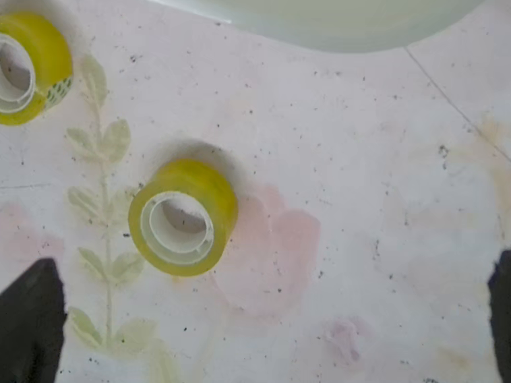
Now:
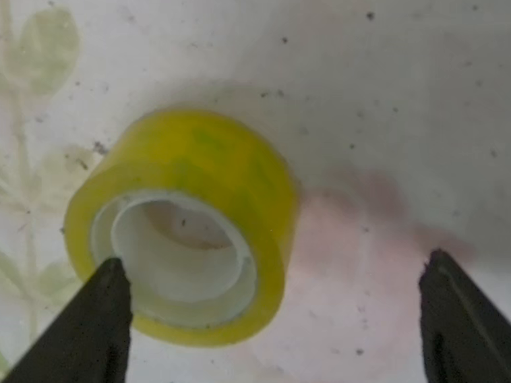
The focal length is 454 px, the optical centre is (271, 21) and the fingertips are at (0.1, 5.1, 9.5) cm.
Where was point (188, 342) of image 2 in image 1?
[181, 273]
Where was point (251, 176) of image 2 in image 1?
[211, 186]
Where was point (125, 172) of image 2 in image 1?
[154, 186]
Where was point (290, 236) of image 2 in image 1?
[232, 219]
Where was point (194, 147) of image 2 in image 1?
[185, 173]
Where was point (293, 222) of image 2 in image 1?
[233, 213]
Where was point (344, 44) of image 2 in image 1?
[242, 125]
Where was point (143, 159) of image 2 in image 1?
[162, 179]
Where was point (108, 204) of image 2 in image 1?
[146, 204]
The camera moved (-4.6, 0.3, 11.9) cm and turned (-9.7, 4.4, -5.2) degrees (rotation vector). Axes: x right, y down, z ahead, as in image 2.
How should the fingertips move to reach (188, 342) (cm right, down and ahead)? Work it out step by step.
In image 1: (181, 273)
Lens distortion: small
Corrected for the turn = (181, 273) rotated by (9.7, -4.4, 5.2) degrees = (134, 174)
Disparity in y = 174 - 342 = -168 px
Pixels from centre = 174 - 21 = 153 px
Depth = (focal length * move down - pixels from centre * move ahead) / disparity = (454 * 0.3 - 153 * 11.9) / (-168) = (136.2 - 1820.7) / (-168) = -1684.5 / (-168) = 10.0 cm
Right of the camera ~ -1.8 cm
Down from the camera ~ 6.6 cm
Offset = (right, down, depth) - fingertips = (-1.8, 6.6, 10.0) - (0.1, 5.1, 9.5) = (-1.9, 1.5, 0.5) cm
Between the fingers? maybe
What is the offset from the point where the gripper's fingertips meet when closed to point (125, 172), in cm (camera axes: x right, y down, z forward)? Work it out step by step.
In image 1: (154, 186)
Lens distortion: small, but non-square pixels can throw off triangulation
Depth by eye ~ 8.8 cm
Right of the camera ~ -2.8 cm
Down from the camera ~ 2.7 cm
Offset = (right, down, depth) - fingertips = (-2.8, 2.7, 8.8) - (0.1, 5.1, 9.5) = (-2.9, -2.4, -0.7) cm
Between the fingers? no
